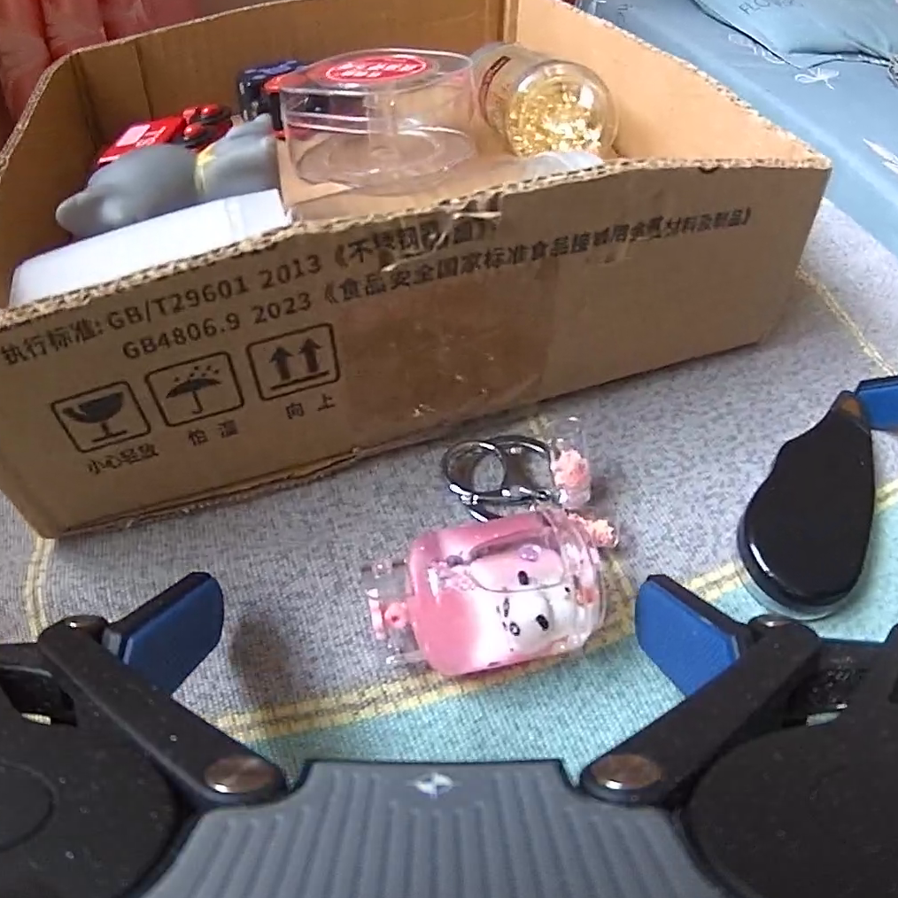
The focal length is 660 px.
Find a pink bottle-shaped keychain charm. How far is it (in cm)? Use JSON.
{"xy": [482, 594], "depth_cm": 13.6}
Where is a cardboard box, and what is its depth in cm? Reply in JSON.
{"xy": [305, 351], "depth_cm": 14.9}
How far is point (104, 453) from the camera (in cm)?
15.0
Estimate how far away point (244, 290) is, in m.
0.131
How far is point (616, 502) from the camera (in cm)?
18.1
